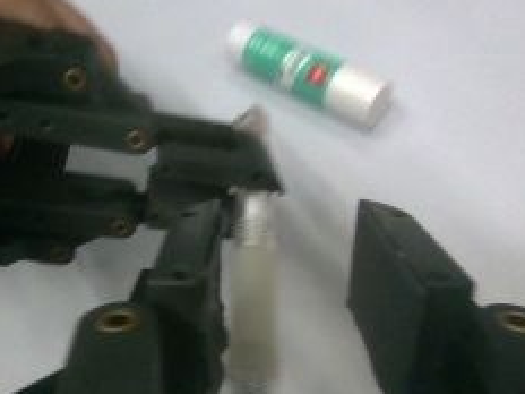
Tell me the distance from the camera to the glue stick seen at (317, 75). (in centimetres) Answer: About 25.2 centimetres from the camera.
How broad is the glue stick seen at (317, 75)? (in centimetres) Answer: 2.4 centimetres wide.
